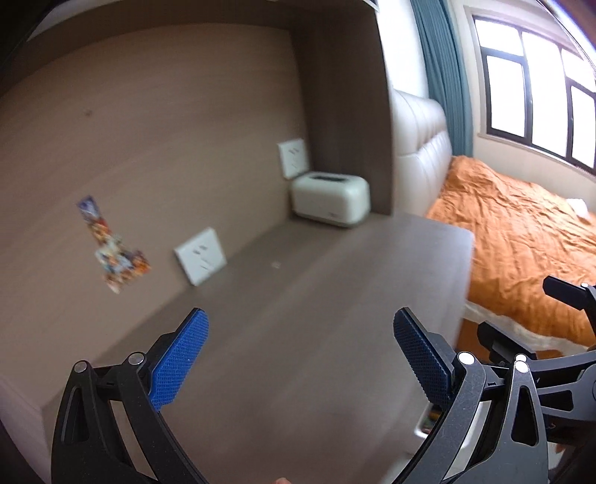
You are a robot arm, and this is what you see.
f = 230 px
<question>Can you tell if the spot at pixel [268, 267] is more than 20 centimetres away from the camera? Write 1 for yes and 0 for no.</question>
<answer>1</answer>
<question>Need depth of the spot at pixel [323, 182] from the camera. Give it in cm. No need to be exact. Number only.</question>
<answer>48</answer>
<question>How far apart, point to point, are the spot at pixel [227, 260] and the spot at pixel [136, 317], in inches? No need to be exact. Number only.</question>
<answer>9</answer>
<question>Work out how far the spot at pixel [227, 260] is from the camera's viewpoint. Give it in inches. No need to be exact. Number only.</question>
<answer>18</answer>
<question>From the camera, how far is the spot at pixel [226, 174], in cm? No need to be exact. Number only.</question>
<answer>40</answer>
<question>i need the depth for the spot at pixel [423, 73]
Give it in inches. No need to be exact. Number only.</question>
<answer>52</answer>
